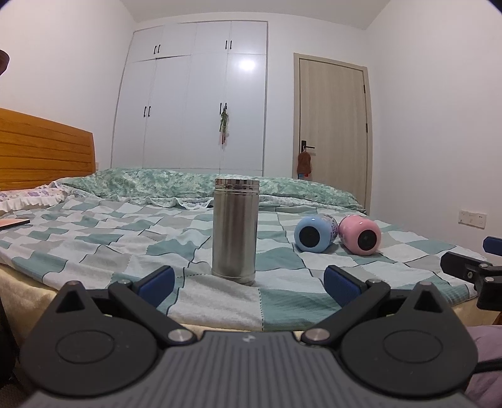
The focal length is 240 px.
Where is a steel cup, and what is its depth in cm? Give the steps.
Location: (235, 231)
Endpoints: (212, 230), (256, 232)
Apparent size = √((256 - 212)² + (232 - 230)²) = 44 px
True size ≈ 5.9 cm
Depth = focal length × true size / apparent size = 240 × 5.9 / 44 = 32.2 cm
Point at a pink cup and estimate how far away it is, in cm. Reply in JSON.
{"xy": [361, 235], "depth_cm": 44.1}
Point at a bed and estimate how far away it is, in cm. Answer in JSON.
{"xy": [94, 238], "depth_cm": 41.1}
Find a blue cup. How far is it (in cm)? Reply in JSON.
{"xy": [315, 234], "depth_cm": 46.0}
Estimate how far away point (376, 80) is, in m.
2.084
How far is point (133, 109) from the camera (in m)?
2.199
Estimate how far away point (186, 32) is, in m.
2.088
